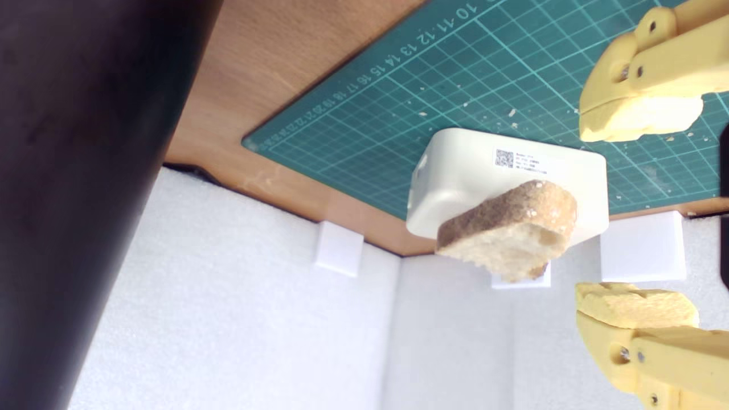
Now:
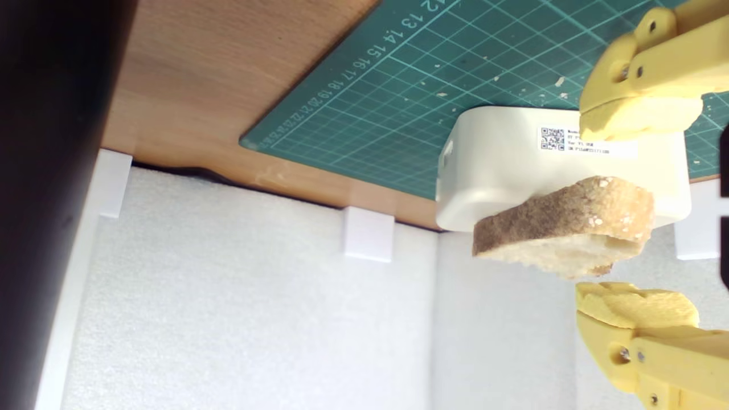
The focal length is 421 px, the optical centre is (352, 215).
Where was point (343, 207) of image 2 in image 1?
[318, 221]
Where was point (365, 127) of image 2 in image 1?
[356, 138]
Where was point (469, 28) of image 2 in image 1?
[449, 60]
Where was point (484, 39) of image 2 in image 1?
[459, 71]
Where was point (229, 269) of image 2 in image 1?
[208, 262]
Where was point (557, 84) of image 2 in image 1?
[510, 115]
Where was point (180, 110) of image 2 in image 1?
[197, 104]
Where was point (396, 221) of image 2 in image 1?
[365, 240]
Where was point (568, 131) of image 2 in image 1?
[516, 154]
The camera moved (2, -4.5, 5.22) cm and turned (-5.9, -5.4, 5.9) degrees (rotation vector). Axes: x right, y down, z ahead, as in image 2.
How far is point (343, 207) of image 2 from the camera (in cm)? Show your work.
Match in image 1: (318, 221)
Lens distortion: small
Without the rotation = (318, 221) rotated by (5.9, 5.4, -5.9) degrees = (356, 179)
Parallax in y = 179 - 207 = -28 px
Pixels from centre = 179 - 215 = -36 px
Depth = (focal length · move down - pixels from centre · move ahead) / parallax = (421 · (-4.5) - (-36) · 5.22) / (-28) = (-1894.5 - (-187.92)) / (-28) = -1706.58 / (-28) = 60.9 cm
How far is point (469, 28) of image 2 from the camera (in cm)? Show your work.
Match in image 1: (449, 60)
Lens distortion: small
Without the rotation = (449, 60) rotated by (5.9, 5.4, -5.9) degrees = (477, -8)
Parallax in y = -8 - 28 = -36 px
Pixels from centre = -8 - 215 = -223 px
Depth = (focal length · move down - pixels from centre · move ahead) / parallax = (421 · (-4.5) - (-223) · 5.22) / (-36) = (-1894.5 - (-1164.06)) / (-36) = -730.44 / (-36) = 20.3 cm
